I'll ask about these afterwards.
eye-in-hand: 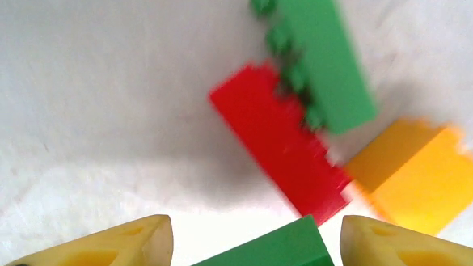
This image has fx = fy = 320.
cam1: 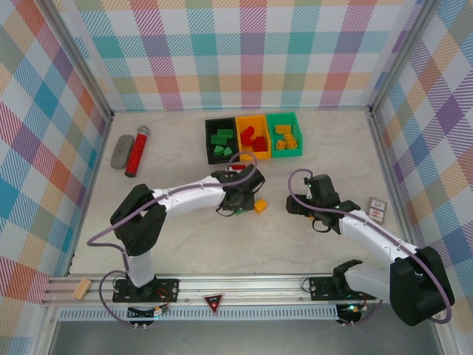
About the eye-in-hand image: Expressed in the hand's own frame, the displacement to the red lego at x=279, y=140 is 1cm right, 2cm up and 3cm forward.
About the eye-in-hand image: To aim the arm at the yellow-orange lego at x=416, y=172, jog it 6cm right and 0cm up.
